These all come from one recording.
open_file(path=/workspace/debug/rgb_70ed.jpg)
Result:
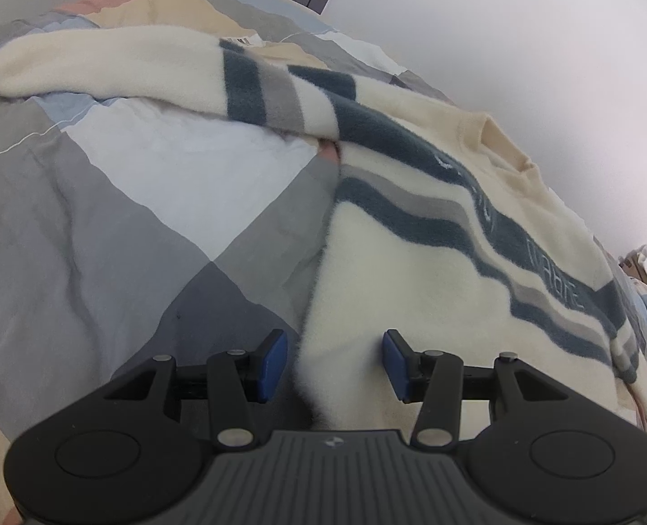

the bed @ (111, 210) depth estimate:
19.7 cm.
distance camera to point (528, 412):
6.1 cm.
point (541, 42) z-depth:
86.1 cm.
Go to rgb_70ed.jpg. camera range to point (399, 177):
32.4 cm.
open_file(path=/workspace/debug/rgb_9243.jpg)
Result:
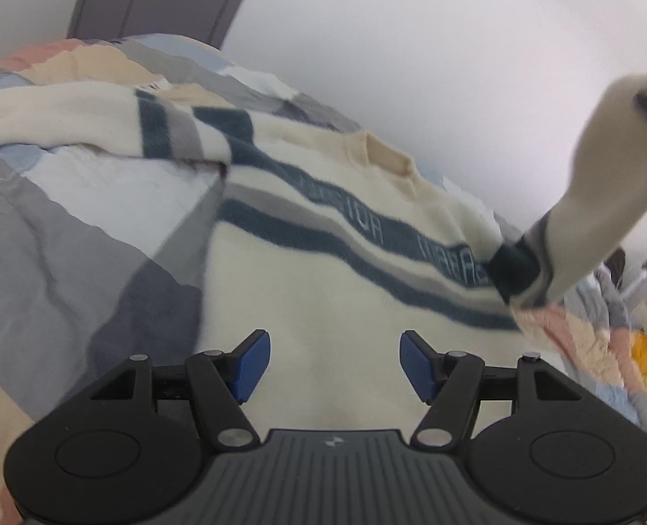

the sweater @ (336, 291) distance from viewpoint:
30.5 cm.
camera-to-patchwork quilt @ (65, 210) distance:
24.6 cm.
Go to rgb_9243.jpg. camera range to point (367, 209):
47.2 cm.
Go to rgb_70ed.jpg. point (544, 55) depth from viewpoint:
88.6 cm.
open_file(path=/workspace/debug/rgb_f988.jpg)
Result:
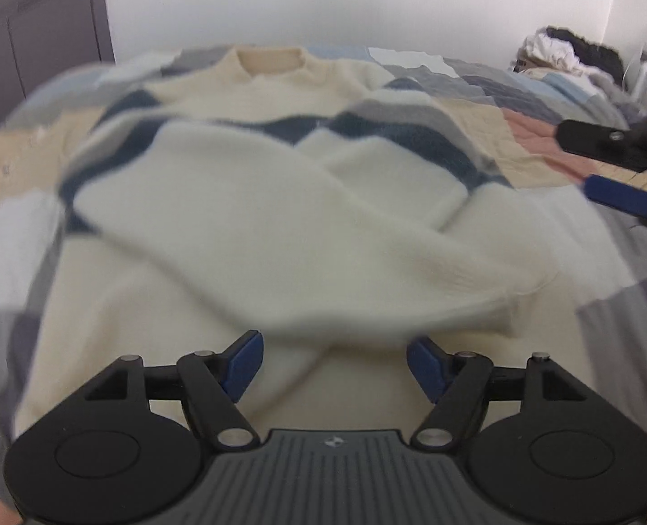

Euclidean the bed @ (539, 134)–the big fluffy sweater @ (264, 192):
50.2 cm.
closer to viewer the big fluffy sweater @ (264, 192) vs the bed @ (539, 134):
The big fluffy sweater.
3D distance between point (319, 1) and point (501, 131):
93.3 cm.
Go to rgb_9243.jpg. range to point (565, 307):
68.3 cm.
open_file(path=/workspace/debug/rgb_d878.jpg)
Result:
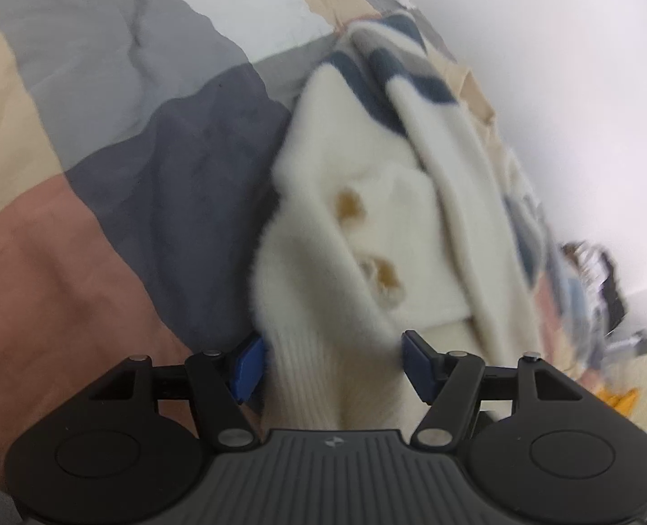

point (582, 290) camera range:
90.6 cm.
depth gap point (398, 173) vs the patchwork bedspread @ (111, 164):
10.0 cm.
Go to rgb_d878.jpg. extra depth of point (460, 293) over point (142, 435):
23.3 cm.
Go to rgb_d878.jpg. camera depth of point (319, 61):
29.5 cm.
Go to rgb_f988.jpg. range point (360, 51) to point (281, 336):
72.0 cm.
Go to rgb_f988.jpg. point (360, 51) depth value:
66.2 cm.
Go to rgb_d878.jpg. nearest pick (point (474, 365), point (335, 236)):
Point (474, 365).
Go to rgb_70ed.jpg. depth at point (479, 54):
100.8 cm.
